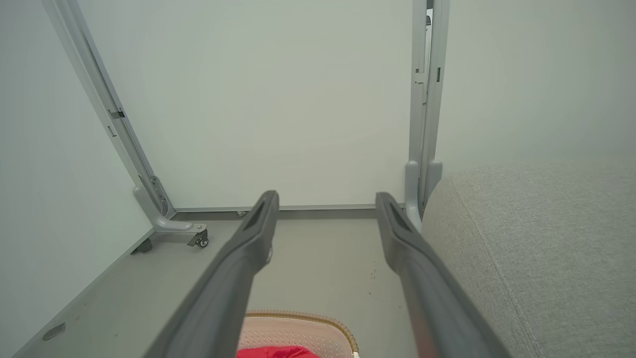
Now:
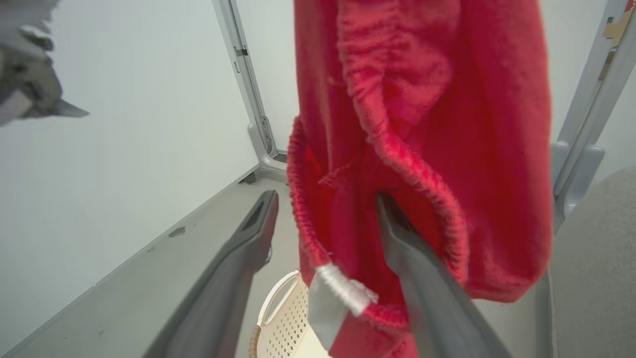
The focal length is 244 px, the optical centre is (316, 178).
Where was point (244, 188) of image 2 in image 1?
[139, 258]
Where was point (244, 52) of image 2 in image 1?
[121, 115]
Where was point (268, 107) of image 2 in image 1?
[157, 166]
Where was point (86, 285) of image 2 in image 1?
out of view
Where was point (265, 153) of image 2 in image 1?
[159, 215]
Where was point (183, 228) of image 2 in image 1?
[61, 326]
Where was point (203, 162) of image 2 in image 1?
[79, 241]
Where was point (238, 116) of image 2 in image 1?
[120, 181]
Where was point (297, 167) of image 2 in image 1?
moved
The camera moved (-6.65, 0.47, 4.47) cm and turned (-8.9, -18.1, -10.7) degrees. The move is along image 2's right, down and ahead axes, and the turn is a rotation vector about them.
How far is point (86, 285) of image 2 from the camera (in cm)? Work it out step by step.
Match in image 1: out of view, so can't triangulate
Depth ≈ 60.8 cm
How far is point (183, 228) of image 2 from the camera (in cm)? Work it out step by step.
Match in image 1: (61, 326)
Lens distortion: too large to triangulate
Depth ≈ 88.3 cm
